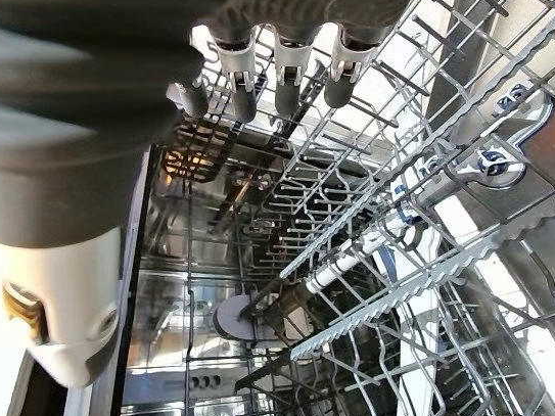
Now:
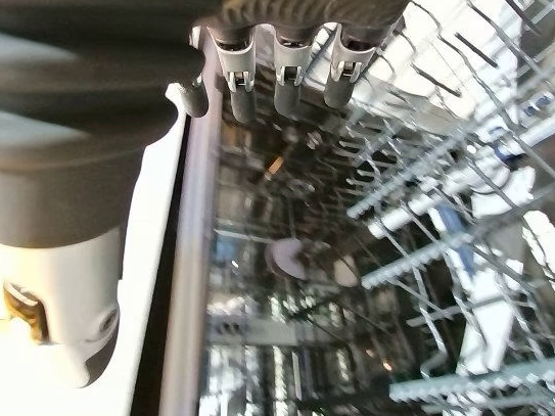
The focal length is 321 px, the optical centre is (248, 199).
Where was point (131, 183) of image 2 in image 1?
on the gripper
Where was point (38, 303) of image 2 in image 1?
on the gripper
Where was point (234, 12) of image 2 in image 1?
on the gripper
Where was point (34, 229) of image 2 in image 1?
on the gripper
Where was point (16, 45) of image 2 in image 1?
on the gripper
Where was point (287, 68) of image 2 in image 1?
on the gripper
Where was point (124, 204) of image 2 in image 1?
on the gripper
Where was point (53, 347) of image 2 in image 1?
on the gripper
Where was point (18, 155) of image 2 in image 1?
on the gripper
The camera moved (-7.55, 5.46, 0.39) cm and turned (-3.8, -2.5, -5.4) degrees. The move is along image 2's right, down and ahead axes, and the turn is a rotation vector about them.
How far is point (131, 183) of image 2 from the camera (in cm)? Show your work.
In image 1: it moves with the camera, so can't triangulate
Depth ≈ 6.4 cm
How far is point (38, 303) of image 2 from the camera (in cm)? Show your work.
In image 1: it moves with the camera, so can't triangulate
Depth ≈ 6.7 cm
